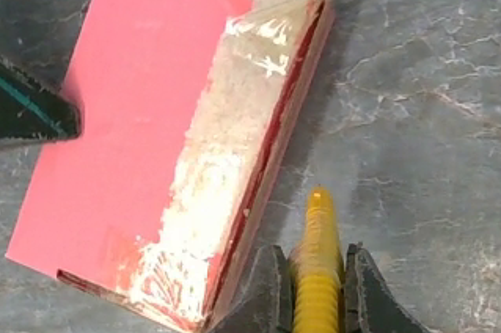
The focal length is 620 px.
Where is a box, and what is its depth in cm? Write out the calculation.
Location: (195, 60)
Edges: (69, 97), (275, 169)
Span in the image = sqrt((275 - 69)^2 + (169 - 97)^2) = 218 px
Physical span: about 7.9 cm
Distance = focal length * physical span / span in the image = 620 * 7.9 / 218 = 22.5 cm
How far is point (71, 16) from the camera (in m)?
0.24
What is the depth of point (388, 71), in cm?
23.1
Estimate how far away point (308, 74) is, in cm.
22.5
